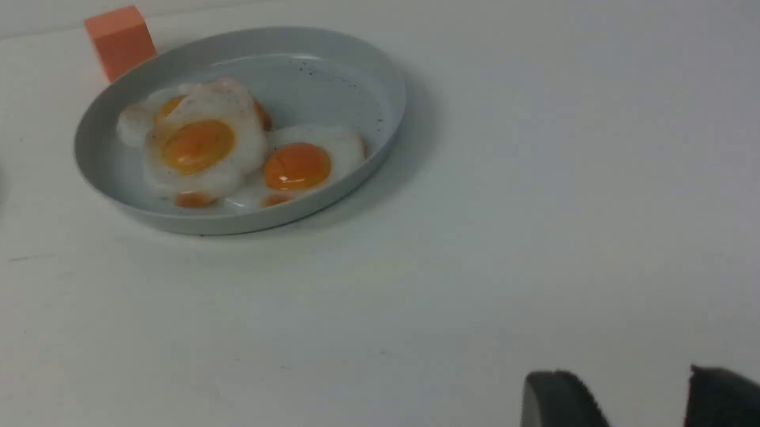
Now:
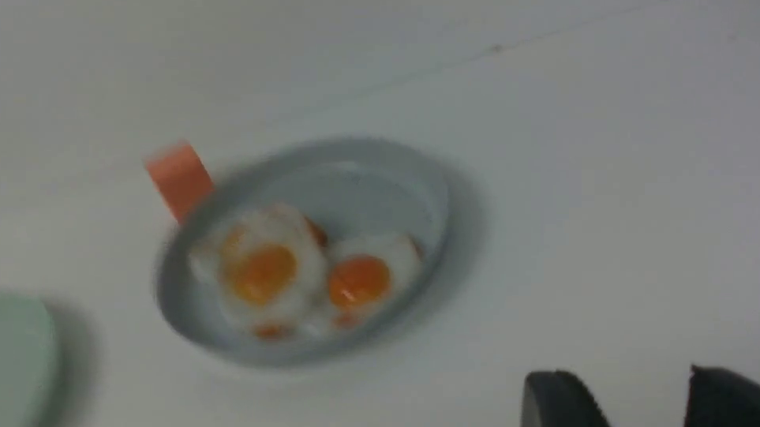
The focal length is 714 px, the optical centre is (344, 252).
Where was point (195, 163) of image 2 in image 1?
[139, 28]
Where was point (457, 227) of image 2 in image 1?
[407, 132]
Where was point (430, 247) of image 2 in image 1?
[377, 145]
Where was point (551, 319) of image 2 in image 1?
[487, 231]
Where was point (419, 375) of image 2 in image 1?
[344, 266]
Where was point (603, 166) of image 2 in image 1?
[564, 97]
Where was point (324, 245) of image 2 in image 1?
[268, 129]
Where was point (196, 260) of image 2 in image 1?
[126, 123]
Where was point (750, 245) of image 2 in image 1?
[695, 190]
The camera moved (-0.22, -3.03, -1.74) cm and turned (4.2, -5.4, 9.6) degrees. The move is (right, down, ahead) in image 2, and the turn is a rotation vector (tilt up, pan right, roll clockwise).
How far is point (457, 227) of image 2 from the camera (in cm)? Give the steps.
In image 1: (407, 132)
Lens distortion: small
With the camera's turn undone = (407, 132) rotated by (-4.2, 5.4, -9.6) degrees = (458, 170)
Disparity in y = 170 − 227 = -57 px
Pixels from centre = 170 − 252 = -82 px
Depth = (focal length × move down − pixels from centre × move ahead) / disparity = (714 × (-3.03) − (-82) × (-1.74)) / (-57) = (-2163.42 − 142.68) / (-57) = -2306.1 / (-57) = 40.5 cm
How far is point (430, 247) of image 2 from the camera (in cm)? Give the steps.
In image 1: (377, 145)
Lens distortion: small
With the camera's turn undone = (377, 145) rotated by (-4.2, 5.4, -9.6) degrees = (430, 188)
Disparity in y = 188 − 247 = -59 px
Pixels from centre = 188 − 252 = -64 px
Depth = (focal length × move down − pixels from centre × move ahead) / disparity = (714 × (-3.03) − (-64) × (-1.74)) / (-59) = (-2163.42 − 111.36) / (-59) = -2274.78 / (-59) = 38.6 cm
